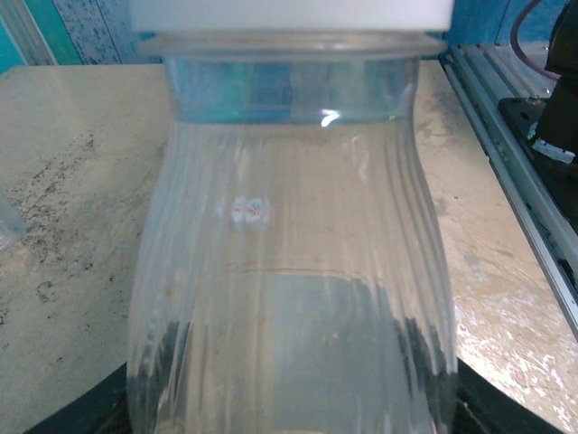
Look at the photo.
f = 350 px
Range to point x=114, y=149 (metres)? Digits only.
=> 0.390
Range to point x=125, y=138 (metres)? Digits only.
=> 0.407
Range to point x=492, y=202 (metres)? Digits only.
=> 0.295
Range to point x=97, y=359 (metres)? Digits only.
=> 0.215
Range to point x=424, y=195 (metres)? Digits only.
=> 0.305
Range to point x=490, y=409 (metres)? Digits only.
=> 0.054
